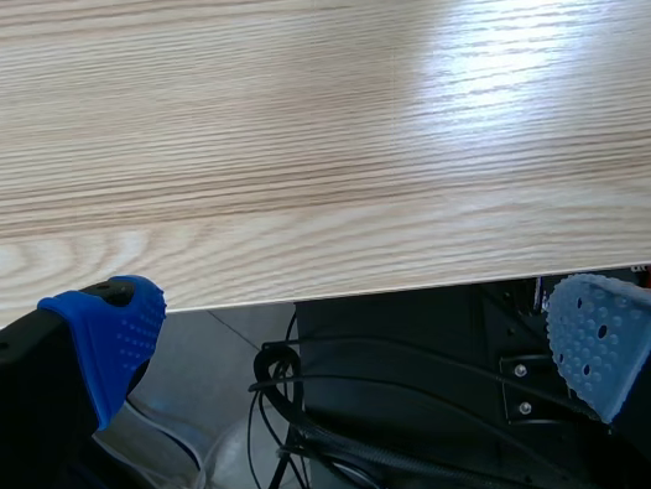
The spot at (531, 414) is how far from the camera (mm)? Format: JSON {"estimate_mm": 383}
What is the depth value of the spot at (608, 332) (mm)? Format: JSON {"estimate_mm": 90}
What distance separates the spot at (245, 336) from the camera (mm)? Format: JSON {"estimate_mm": 901}
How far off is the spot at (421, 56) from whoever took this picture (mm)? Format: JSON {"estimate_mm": 204}
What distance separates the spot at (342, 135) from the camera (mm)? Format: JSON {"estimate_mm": 200}
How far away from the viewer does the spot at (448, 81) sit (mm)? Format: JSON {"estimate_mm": 203}
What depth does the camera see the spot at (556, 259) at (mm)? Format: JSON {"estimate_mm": 191}
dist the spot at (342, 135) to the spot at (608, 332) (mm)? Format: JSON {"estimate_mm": 134}
